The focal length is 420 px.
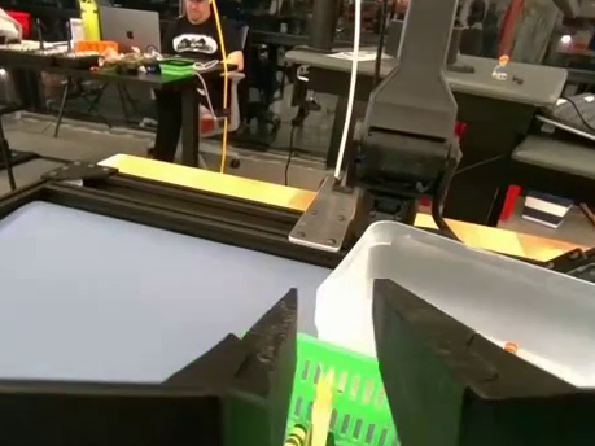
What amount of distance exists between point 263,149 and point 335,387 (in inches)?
125.74

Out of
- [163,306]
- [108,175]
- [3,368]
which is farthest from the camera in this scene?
[108,175]

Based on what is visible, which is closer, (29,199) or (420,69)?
(420,69)

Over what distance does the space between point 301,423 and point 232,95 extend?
2199 mm

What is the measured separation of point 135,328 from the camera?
29.8 centimetres

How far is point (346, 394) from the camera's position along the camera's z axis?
0.751ft

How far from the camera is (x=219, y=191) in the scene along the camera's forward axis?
0.52 m

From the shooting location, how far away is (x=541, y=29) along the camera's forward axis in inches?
112.59

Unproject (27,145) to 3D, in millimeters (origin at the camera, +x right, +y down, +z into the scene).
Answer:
(-1841, -527, 2808)

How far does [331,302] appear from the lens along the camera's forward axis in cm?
26.8

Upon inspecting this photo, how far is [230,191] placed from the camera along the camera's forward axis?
0.53 m

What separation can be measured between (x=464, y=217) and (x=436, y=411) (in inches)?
27.61

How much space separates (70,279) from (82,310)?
44 mm

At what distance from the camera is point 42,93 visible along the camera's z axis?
11.152 feet

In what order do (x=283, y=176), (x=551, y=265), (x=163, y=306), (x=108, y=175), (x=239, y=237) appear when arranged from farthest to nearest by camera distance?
(x=283, y=176), (x=108, y=175), (x=239, y=237), (x=551, y=265), (x=163, y=306)

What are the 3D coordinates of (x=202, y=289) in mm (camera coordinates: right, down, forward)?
(-78, 55, 346)

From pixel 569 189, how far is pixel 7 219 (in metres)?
0.71

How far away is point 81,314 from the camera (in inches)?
11.94

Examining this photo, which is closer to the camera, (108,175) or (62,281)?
(62,281)

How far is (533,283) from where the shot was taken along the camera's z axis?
0.30 meters

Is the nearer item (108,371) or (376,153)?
(108,371)

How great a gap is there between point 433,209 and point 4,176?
266.5cm

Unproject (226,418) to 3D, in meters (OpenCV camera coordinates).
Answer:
(-0.006, 0.017, 0.035)
